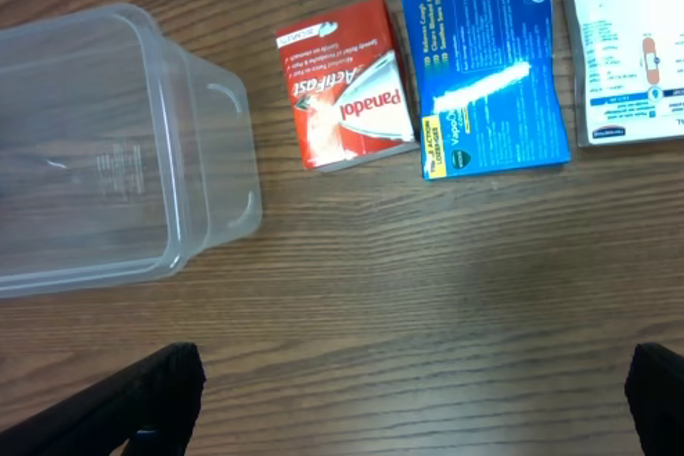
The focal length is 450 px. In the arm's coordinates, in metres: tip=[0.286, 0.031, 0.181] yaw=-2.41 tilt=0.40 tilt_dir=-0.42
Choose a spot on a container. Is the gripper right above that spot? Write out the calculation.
Container: pixel (115, 176)
Spot straight below the gripper: (462, 240)
Gap right in the picture ~ -0.257 m
Gap up in the picture ~ 0.040 m
Picture right, in the arm's axes = (cos(yaw), sin(yaw)) = (cos(-2.41), sin(-2.41)) = (-0.744, -0.668)
Picture up, in the arm's axes = (-sin(yaw), cos(yaw)) = (0.668, -0.744)
Move = gap right * picture right + gap up * picture up = -0.257 * (-0.744, -0.668) + 0.040 * (0.668, -0.744) = (0.218, 0.142) m
Goal = tip + move = (0.286, 0.031) + (0.218, 0.142) = (0.504, 0.173) m
Distance to move = sqrt(0.218**2 + 0.142**2) = 0.260 m
Lined up (within 0.02 m)? 0.260 >= 0.02, so no
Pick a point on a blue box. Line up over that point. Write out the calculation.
Blue box: pixel (478, 17)
Spot straight below the gripper: (462, 240)
Gap right in the picture ~ 0.009 m
Gap up in the picture ~ 0.127 m
Picture right, in the arm's axes = (cos(yaw), sin(yaw)) = (cos(-2.41), sin(-2.41)) = (-0.744, -0.668)
Picture up, in the arm's axes = (-sin(yaw), cos(yaw)) = (0.668, -0.744)
Move = gap right * picture right + gap up * picture up = 0.009 * (-0.744, -0.668) + 0.127 * (0.668, -0.744) = (0.078, -0.101) m
Goal = tip + move = (0.286, 0.031) + (0.078, -0.101) = (0.364, -0.070) m
Distance to move = sqrt(0.078**2 + (-0.101)**2) = 0.128 m
Lined up to begin with (within 0.02 m)? 0.128 >= 0.02, so no
